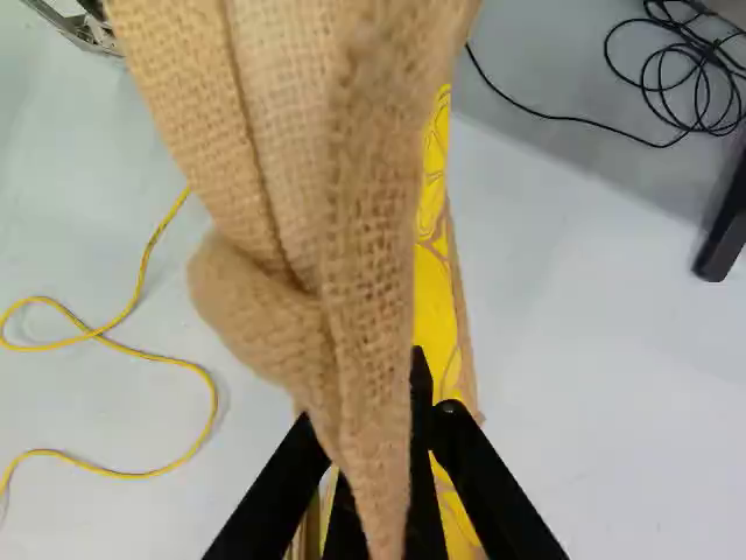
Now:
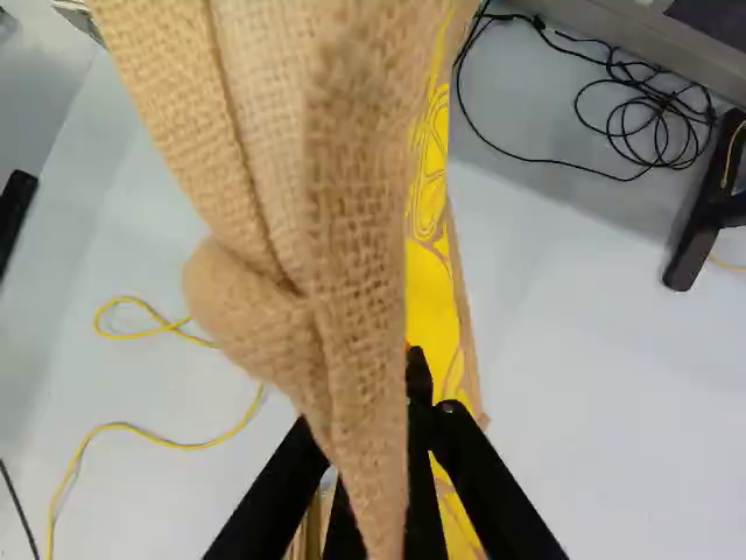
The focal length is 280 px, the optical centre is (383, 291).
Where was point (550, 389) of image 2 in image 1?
[561, 397]
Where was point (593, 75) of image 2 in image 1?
[628, 11]
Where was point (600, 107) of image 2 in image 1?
[634, 54]
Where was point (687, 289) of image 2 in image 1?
[720, 280]
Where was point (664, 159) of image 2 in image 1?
[704, 122]
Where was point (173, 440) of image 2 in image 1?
[112, 469]
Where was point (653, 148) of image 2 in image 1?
[692, 108]
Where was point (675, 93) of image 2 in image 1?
[718, 42]
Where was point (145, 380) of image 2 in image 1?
[69, 400]
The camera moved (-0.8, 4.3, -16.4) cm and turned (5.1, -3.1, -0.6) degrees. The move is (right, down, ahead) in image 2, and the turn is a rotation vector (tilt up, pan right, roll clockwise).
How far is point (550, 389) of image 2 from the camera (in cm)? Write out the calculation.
Same point in image 1: (561, 397)
Lens distortion: small
Without the rotation = (561, 397) rotated by (-5.1, 3.1, 0.6) degrees = (590, 433)
Shift in y = 433 - 389 = 44 px
Pixels from centre = 433 - 291 = 142 px
Depth = (focal length · move down - pixels from centre · move ahead) / shift = (280 · 4.3 - 142 · (-16.4)) / 44 = (1204 - (-2328.8)) / 44 = 3532.8 / 44 = 80.3 cm
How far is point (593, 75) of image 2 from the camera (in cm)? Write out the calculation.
Same point in image 1: (628, 11)
Lens distortion: too large to triangulate
Estimated depth ≈ 80.5 cm
